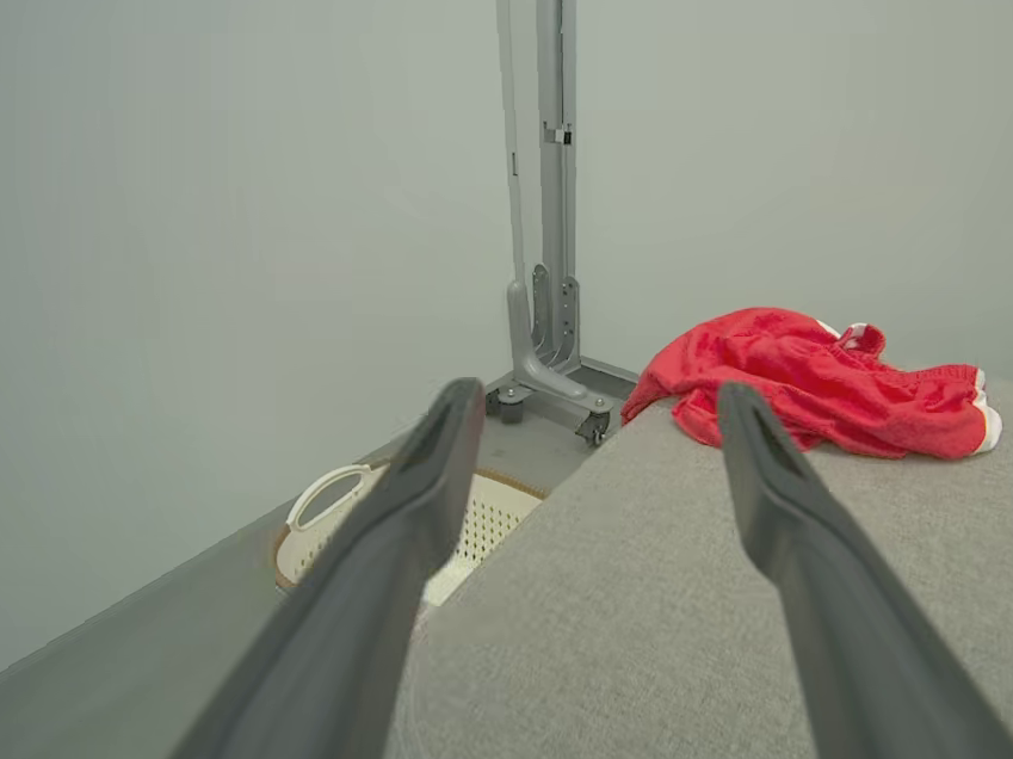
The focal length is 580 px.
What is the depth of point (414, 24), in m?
0.712
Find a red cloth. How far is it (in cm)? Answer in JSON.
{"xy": [891, 412], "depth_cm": 35.0}
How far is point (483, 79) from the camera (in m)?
0.827
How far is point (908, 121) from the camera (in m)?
0.690
